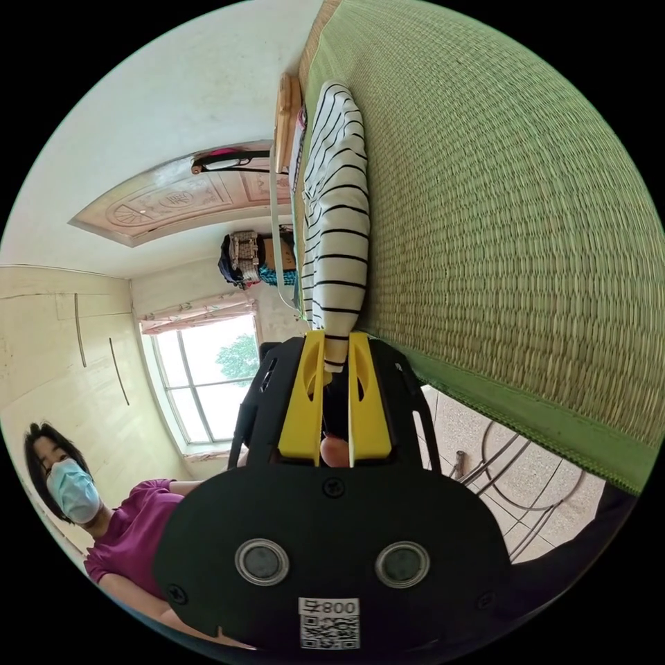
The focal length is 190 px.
Query: With the surface at [234, 183] as zero, what's the depth of the surface at [188, 361] in metres?
Result: 1.90
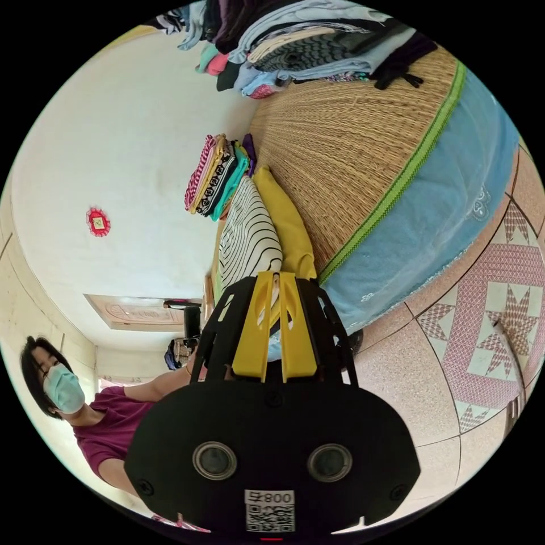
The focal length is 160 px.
Query: With the surface at [213, 177] as zero, what's the depth of the surface at [159, 357] in metres?
Result: 2.35
